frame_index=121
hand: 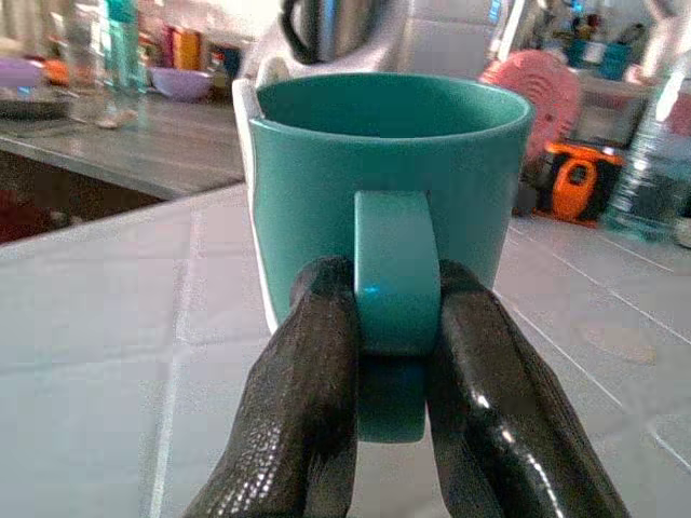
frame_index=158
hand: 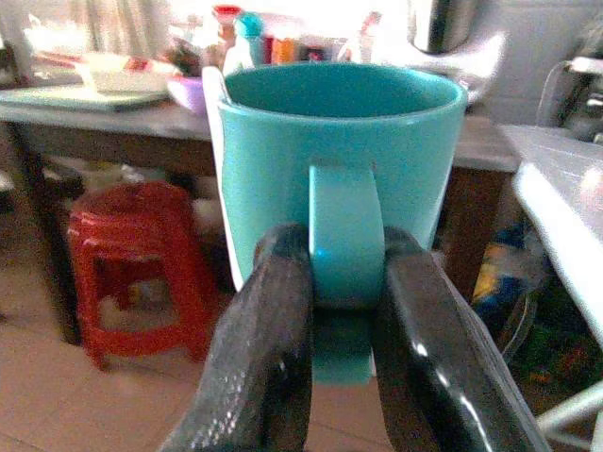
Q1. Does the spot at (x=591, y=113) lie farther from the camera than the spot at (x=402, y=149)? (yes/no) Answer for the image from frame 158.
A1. Yes

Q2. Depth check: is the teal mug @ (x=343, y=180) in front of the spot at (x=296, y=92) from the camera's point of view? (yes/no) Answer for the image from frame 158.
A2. Yes

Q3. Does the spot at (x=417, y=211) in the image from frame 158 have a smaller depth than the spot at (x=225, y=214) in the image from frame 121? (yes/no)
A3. Yes

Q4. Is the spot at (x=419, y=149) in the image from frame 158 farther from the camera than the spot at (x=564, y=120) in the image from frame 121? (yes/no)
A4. No

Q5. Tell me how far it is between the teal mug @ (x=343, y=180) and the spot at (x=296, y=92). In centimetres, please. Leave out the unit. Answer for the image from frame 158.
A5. 8.6

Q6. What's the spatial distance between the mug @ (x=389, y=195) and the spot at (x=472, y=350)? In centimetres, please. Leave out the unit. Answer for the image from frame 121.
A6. 3.9

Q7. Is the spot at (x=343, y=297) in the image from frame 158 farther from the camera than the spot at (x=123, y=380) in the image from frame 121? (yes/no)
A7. No

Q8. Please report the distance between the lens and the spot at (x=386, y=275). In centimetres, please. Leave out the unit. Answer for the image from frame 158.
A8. 7.2

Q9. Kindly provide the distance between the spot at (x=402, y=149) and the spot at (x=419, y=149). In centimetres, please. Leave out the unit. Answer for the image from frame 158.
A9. 0.6

